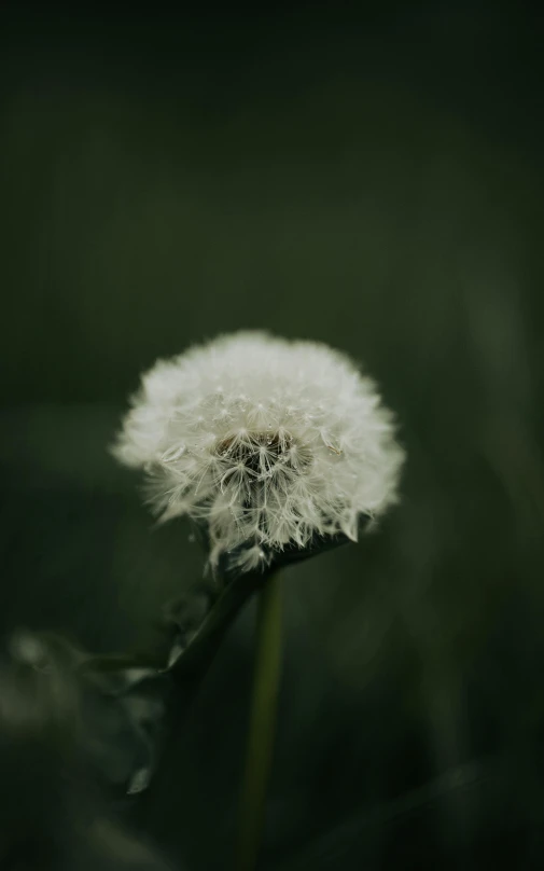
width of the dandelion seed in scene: 42 mm.
